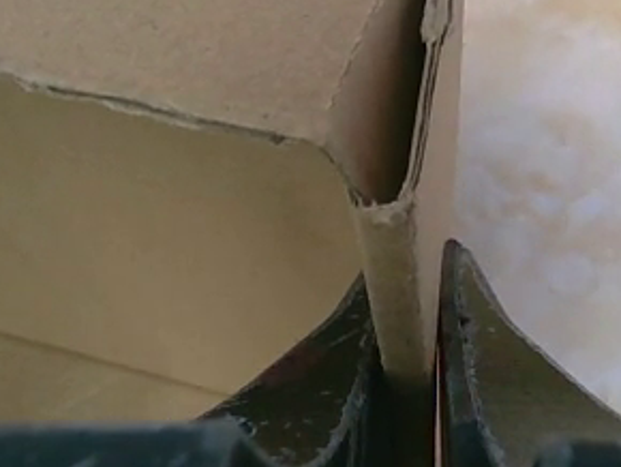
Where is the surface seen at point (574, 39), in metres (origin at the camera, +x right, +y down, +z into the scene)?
(0.088, -0.064, 0.266)

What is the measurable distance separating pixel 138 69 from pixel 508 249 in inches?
7.46

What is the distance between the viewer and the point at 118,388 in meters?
0.23

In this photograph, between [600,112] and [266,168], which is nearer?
[266,168]

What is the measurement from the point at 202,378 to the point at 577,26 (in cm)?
16.2

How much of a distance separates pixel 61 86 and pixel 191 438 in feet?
0.18

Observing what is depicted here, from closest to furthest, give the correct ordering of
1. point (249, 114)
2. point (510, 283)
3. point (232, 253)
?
point (249, 114) < point (232, 253) < point (510, 283)

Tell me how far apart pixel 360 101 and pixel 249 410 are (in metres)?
0.03

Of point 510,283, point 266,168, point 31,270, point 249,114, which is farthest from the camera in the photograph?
point 510,283

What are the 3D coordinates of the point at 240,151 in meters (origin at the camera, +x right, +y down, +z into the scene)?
(-0.012, -0.015, 0.151)

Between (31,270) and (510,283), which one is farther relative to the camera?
(510,283)

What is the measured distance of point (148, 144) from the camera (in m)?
0.16

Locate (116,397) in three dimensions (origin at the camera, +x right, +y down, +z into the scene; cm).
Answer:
(-4.9, 4.2, 23.1)

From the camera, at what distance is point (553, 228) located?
0.829 feet

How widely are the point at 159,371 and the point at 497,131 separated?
126 millimetres

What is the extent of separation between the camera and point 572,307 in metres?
0.24

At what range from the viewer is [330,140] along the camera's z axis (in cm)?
7.5

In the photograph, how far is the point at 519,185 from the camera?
259 millimetres

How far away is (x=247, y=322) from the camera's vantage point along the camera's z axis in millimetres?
196

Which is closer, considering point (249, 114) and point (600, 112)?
point (249, 114)

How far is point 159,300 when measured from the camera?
0.20 meters

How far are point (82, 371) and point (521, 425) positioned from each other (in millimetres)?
172

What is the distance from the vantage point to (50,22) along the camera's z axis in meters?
0.09
